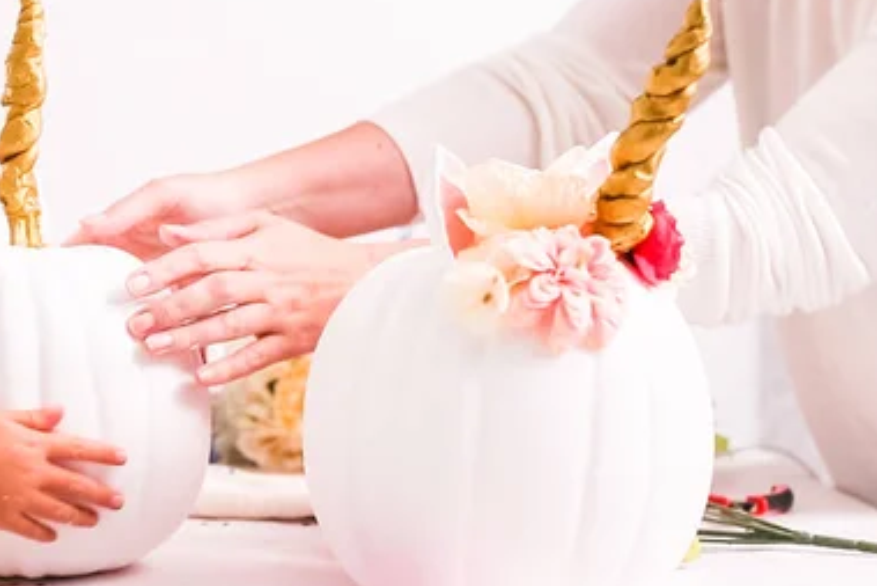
1. What would the white fabric flower seen at (533,193) measure tip to tip in m?
0.09
2. I'd like the distance from the camera to the white fabric flower seen at (533,193). In m, please.
1.44
3. Is it the gold glitter horn seen at (24,119) or the white pumpkin with flowers seen at (526,387) that's farther from the camera?
gold glitter horn
